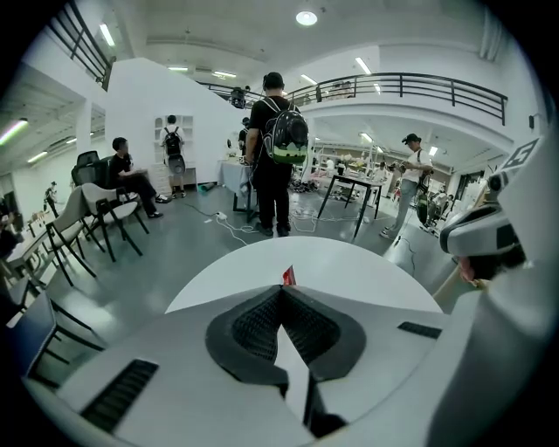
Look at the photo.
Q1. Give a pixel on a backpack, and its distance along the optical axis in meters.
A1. <275, 147>, 0.98 meters

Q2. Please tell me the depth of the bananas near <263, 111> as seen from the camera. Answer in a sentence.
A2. No bananas in view, so I can't say.

